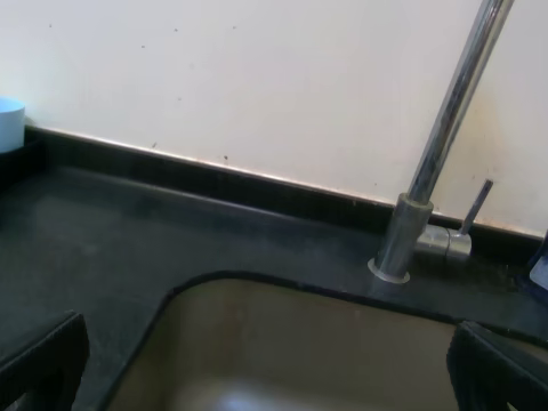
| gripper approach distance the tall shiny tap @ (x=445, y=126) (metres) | 0.281 |
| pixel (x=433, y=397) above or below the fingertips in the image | below |
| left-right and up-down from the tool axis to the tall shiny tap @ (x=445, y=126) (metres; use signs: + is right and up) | (0.160, -0.025) |
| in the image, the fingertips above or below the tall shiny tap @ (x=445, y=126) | below |
